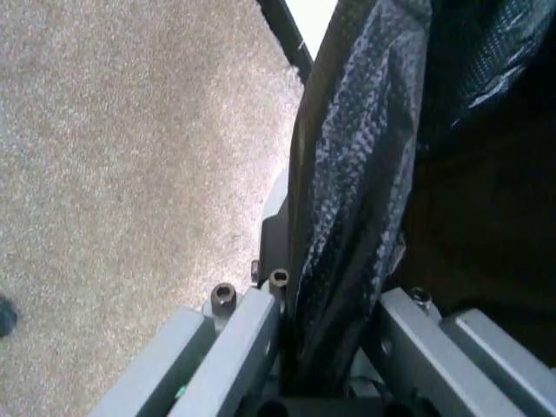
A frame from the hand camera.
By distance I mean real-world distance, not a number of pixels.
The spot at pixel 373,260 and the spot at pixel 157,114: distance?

Approximately 38.7 centimetres.

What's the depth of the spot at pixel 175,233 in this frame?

Approximately 43.5 centimetres.

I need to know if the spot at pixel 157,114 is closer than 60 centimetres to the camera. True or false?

True.

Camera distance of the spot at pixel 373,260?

Approximately 7.4 centimetres.

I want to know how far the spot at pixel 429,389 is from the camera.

Approximately 6.7 centimetres.

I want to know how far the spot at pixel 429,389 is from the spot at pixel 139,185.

Approximately 39.1 centimetres.

